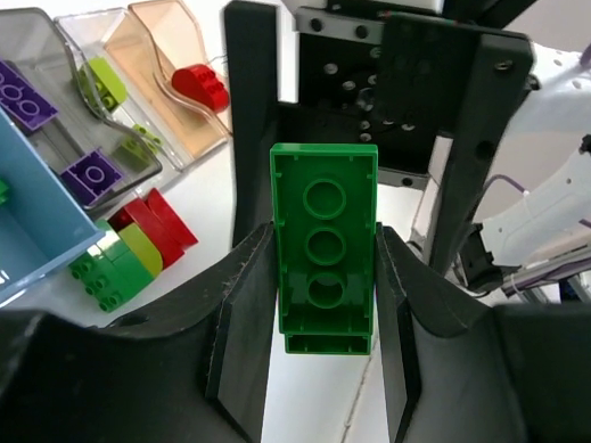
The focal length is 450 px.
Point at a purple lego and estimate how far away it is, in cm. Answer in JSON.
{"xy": [89, 178], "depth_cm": 34.1}
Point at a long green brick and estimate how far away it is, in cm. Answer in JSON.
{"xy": [322, 183], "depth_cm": 13.2}
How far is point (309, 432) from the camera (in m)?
0.438
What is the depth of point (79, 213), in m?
0.296
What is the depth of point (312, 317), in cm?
14.3
